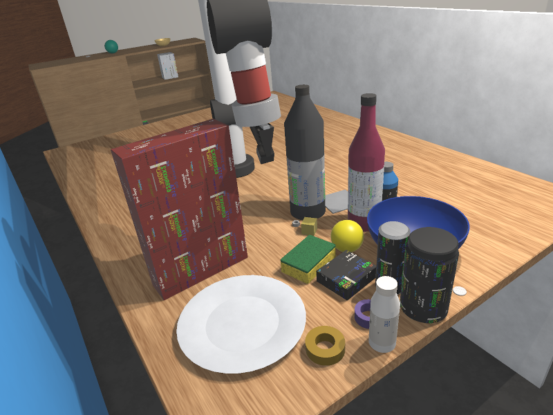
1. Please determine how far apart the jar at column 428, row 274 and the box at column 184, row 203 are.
429 mm
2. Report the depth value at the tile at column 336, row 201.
1051 mm
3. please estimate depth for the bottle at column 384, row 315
607 mm
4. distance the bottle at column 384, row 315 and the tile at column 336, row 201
477 mm
